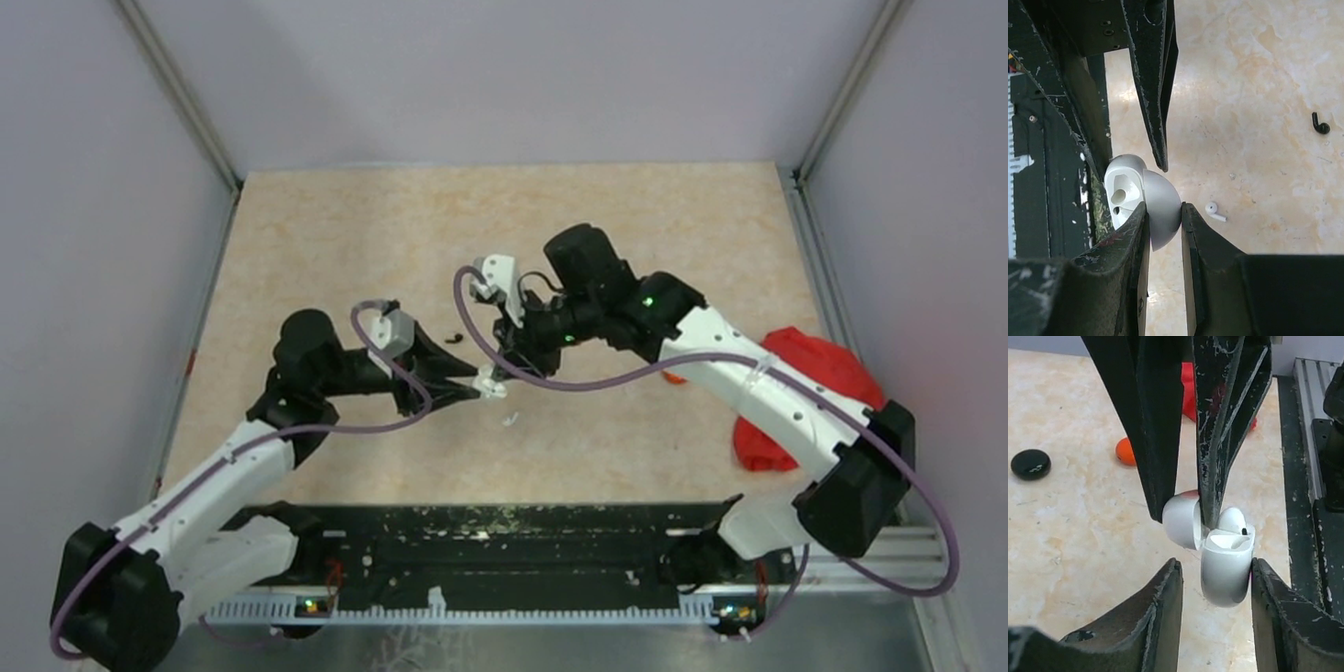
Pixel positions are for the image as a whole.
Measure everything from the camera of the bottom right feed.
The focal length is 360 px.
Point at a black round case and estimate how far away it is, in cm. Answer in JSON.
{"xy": [1031, 464], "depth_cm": 46.5}
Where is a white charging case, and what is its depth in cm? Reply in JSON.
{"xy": [1226, 569], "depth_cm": 13.4}
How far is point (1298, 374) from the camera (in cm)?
69.3
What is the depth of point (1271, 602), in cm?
10.0
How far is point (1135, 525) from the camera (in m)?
0.439
